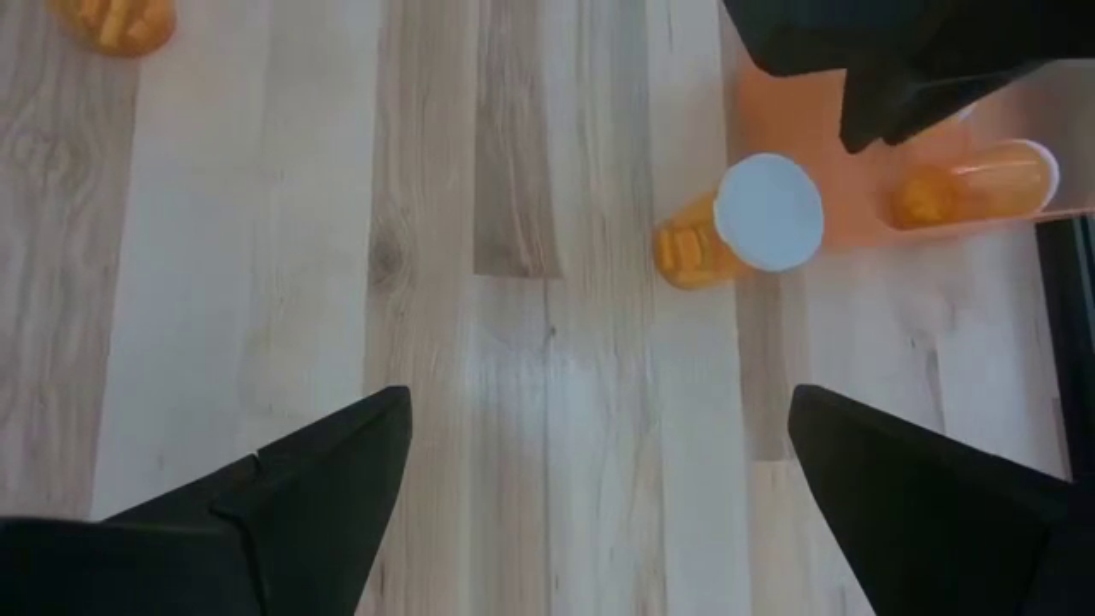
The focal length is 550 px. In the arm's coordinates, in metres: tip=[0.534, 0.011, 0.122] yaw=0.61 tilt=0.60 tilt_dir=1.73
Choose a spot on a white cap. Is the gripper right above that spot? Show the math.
White cap: pixel (770, 213)
Going straight down, the gripper lands at: (485, 404)
Gap right in the image: about 0.096 m
Gap up in the image: about 0.072 m
Image right, in the arm's axes = (cos(yaw), sin(yaw)) = (cos(0.61), sin(0.61)) = (0.820, 0.573)
Image up, in the arm's axes = (-sin(yaw), cos(yaw)) = (-0.573, 0.820)
Move = gap right * image right + gap up * image up = 0.096 * (0.820, 0.573) + 0.072 * (-0.573, 0.820) = (0.037, 0.114) m
New position = tip + move = (0.534, 0.011) + (0.037, 0.114) = (0.571, 0.125) m
Length of the move = sqrt(0.037^2 + 0.114^2) = 0.120 m
Lined up (within 0.02 m)? 0.120 >= 0.02, so no
